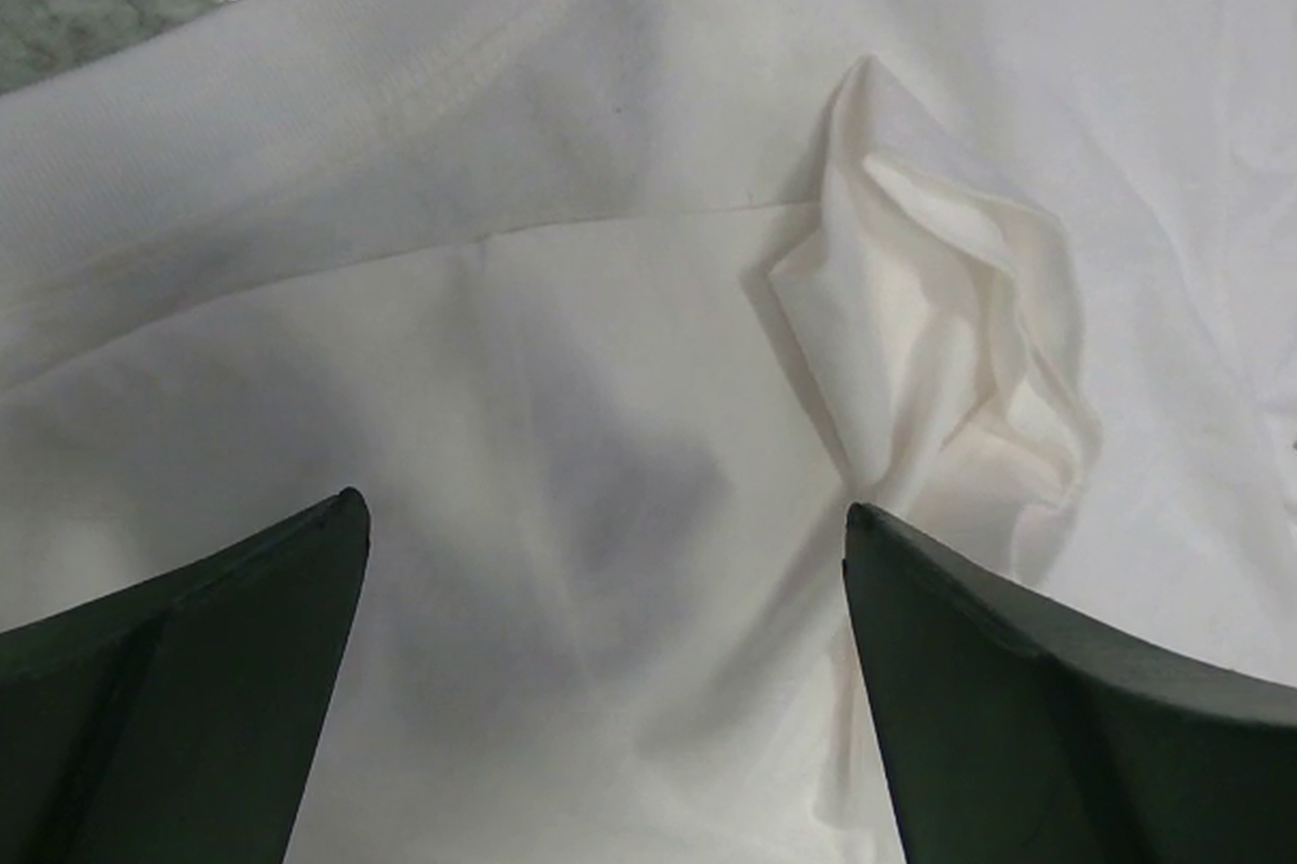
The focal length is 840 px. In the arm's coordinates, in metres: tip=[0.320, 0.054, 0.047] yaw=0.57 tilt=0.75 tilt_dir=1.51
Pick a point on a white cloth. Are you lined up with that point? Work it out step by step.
White cloth: at (606, 425)
Going straight down, the gripper lands at: (535, 463)
Offset right in the image ≈ 0.016 m
Offset up in the image ≈ 0.006 m
Image right, in the arm's axes = (cos(yaw), sin(yaw)) = (cos(0.57), sin(0.57)) = (0.842, 0.540)
Image up, in the arm's axes = (-sin(yaw), cos(yaw)) = (-0.540, 0.842)
Move = offset right · image right + offset up · image up = 0.016 · (0.842, 0.540) + 0.006 · (-0.540, 0.842) = (0.010, 0.014) m
Target = tip + move = (0.320, 0.054) + (0.010, 0.014) = (0.330, 0.068) m
Distance to move = √(0.010² + 0.014²) = 0.017 m
Lined up (within 0.02 m)? 0.017 < 0.02, so yes
